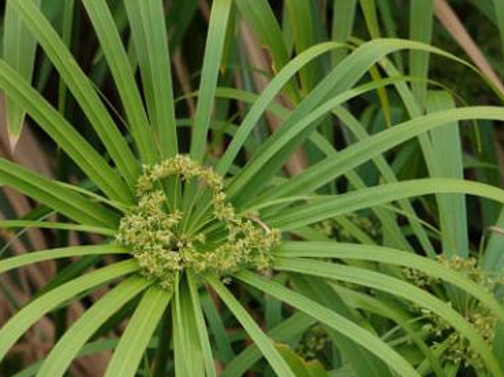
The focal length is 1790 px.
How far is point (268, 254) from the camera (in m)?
0.968
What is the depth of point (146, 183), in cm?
99.1
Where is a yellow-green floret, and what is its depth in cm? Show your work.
Pixel: (183, 235)
Edge pixels: (133, 208), (272, 254)
Apparent span = sqrt((272 - 133)^2 + (254 - 208)^2) = 146 px
Physical span ≈ 8.0 cm
Distance from the camera = focal length * physical span / apparent span = 1790 * 8.0 / 146 = 98.1 cm
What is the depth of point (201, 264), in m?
0.954
